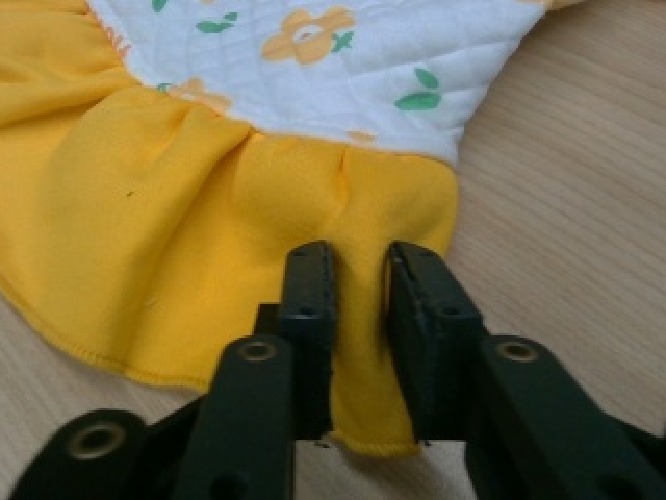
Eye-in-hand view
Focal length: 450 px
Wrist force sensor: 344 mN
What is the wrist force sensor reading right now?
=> The wrist force sensor reads 344 mN.
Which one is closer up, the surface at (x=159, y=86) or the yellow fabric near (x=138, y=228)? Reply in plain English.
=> Looks like the yellow fabric near (x=138, y=228).
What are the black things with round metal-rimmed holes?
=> The gripper's jaws
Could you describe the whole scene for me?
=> A small garment with a quilted white floral section and a gathered yellow skirt part lies on a light wood-grain surface. Two black gripper jaws reach in from the bottom, on either side of a fold near the yellow hem.
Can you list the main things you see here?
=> A small garment, gripper jaws, a wood-grain surface
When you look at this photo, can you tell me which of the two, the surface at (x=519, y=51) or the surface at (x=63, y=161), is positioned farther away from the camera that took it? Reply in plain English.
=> My answer is the surface at (x=519, y=51).
